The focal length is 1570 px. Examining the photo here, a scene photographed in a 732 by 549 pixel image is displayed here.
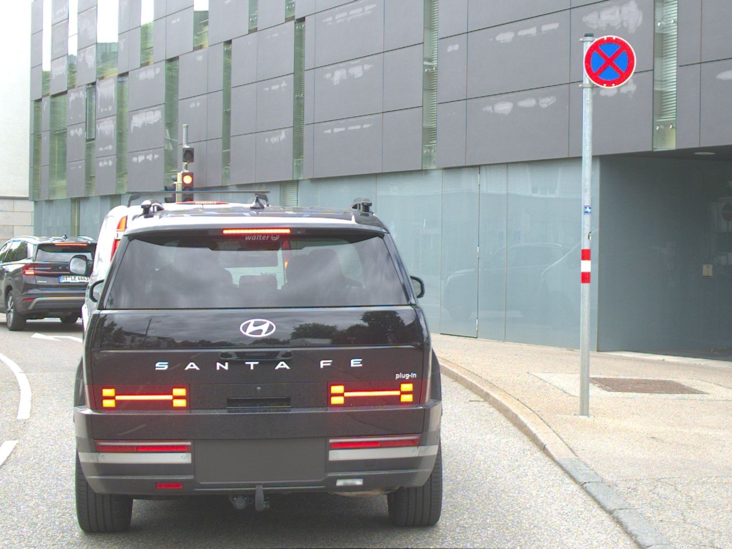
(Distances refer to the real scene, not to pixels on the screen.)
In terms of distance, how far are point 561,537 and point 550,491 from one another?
1.45 m

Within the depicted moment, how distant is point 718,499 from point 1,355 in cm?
1384

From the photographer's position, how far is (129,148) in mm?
42488

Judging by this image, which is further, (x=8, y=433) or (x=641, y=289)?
(x=641, y=289)

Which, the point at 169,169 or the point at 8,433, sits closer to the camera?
the point at 8,433

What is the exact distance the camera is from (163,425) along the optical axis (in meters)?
7.34

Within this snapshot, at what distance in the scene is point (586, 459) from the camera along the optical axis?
35.3ft

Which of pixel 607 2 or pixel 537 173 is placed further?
pixel 537 173

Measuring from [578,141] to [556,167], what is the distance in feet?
3.03

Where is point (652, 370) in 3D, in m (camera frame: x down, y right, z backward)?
(1.12, 3.36, -18.35)

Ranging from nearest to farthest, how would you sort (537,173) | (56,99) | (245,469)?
(245,469)
(537,173)
(56,99)

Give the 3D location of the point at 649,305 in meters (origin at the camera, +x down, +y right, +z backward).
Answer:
(0.44, 4.05, -22.36)

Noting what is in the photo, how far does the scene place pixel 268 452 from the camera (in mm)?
7371

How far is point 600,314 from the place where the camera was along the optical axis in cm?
2253

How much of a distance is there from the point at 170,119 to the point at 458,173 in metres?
14.9

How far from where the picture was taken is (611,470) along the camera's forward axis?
10.2 meters

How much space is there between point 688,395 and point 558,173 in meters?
8.98

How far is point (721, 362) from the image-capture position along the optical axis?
809 inches

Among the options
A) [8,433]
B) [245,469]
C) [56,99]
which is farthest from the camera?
[56,99]

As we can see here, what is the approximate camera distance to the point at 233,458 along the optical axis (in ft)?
24.2

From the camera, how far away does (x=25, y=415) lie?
45.9ft

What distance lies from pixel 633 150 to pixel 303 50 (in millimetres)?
11826

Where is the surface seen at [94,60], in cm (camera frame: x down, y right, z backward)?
(-619, -789, -4558)
